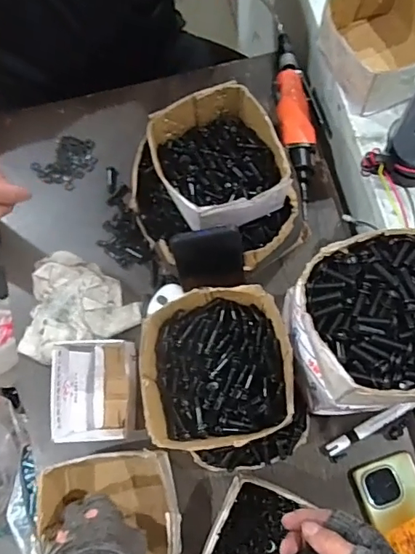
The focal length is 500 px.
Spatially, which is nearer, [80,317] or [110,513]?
[110,513]

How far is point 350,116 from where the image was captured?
676mm

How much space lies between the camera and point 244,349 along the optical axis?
0.533 m

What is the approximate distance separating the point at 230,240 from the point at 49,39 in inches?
17.11

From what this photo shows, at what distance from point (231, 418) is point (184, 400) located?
5.3 centimetres

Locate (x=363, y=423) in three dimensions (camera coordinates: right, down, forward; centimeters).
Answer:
(19.7, 18.4, 61.6)

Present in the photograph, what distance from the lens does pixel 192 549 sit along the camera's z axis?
594mm

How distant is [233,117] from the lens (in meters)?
0.652

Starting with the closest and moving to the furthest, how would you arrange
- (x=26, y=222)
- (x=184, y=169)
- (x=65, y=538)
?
(x=65, y=538) → (x=184, y=169) → (x=26, y=222)

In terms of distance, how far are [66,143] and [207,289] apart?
0.383 m

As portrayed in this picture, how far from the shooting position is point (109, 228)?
717 mm

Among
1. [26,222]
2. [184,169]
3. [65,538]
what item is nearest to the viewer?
[65,538]

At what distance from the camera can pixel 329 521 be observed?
464 millimetres

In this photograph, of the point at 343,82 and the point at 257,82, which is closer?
the point at 343,82

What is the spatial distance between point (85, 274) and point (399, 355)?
444 mm

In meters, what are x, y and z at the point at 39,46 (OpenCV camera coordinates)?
(-0.244, -0.334, 0.743)

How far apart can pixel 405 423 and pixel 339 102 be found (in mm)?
444

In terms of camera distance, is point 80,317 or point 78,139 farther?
point 78,139

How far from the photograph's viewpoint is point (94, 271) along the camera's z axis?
0.694m

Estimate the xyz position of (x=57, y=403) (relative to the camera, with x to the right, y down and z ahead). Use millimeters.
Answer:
(-178, 151, 595)

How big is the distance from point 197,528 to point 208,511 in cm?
2.4

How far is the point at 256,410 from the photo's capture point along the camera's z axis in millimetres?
516

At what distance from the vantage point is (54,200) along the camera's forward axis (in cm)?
74.2
